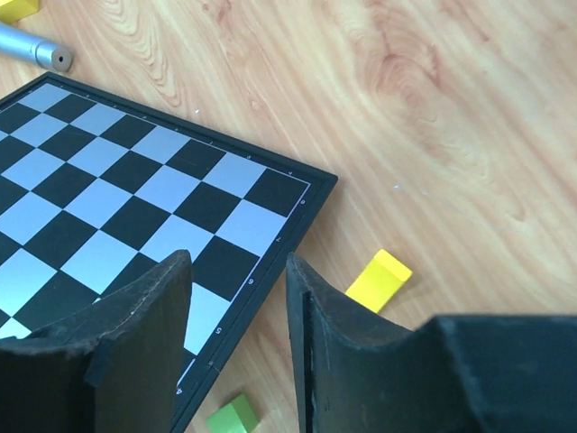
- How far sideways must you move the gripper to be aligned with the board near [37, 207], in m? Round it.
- From here, 0.15 m left.
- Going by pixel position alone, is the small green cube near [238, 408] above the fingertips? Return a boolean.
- False.
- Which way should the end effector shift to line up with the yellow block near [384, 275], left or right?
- I'm going with right.
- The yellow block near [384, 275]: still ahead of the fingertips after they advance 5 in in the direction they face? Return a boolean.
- False
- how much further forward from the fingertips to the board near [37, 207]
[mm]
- Looks like 105 mm.
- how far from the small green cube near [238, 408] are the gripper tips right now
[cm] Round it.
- That's about 18 cm.
